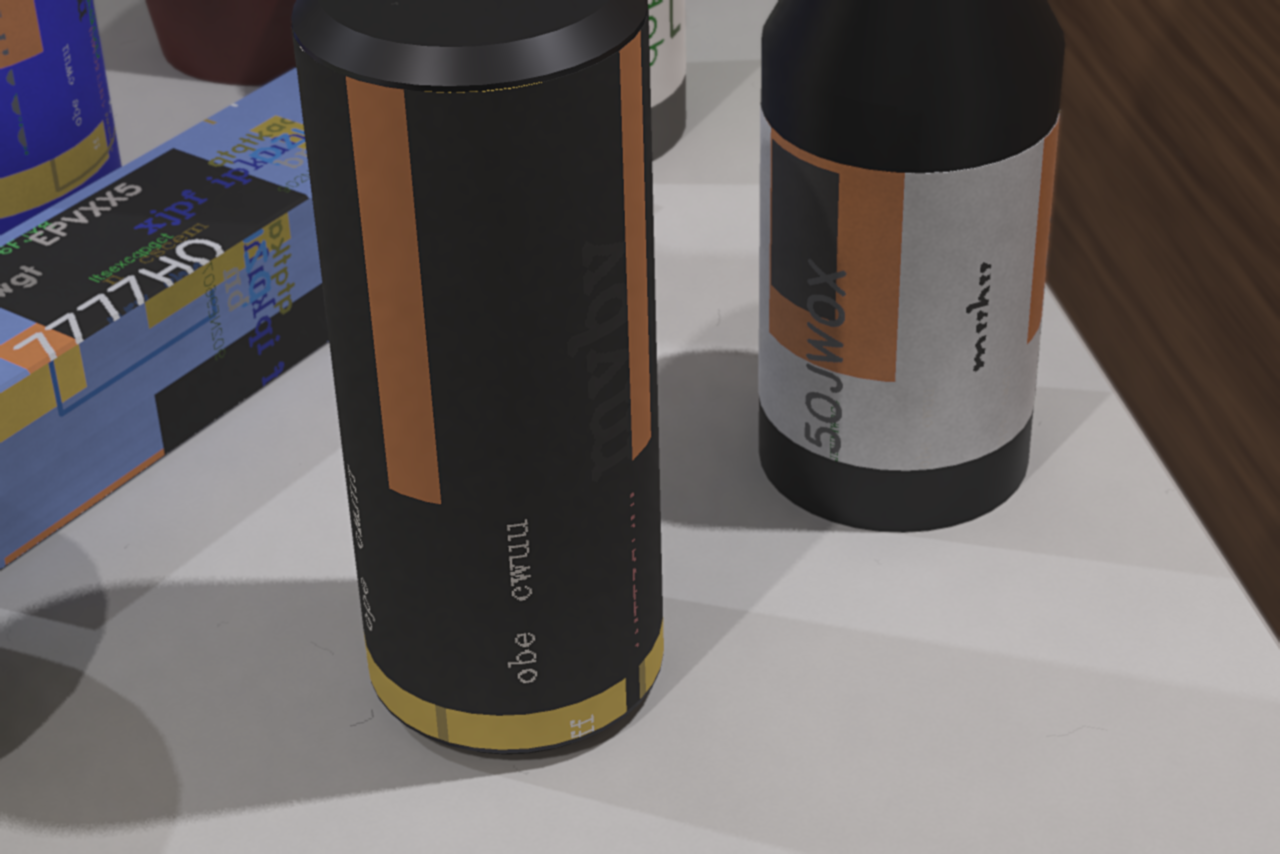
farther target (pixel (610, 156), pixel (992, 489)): pixel (992, 489)
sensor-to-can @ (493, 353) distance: 35.2 cm
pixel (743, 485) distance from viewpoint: 46.7 cm
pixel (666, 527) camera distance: 45.6 cm
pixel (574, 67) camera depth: 33.1 cm
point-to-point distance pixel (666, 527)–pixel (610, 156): 12.7 cm
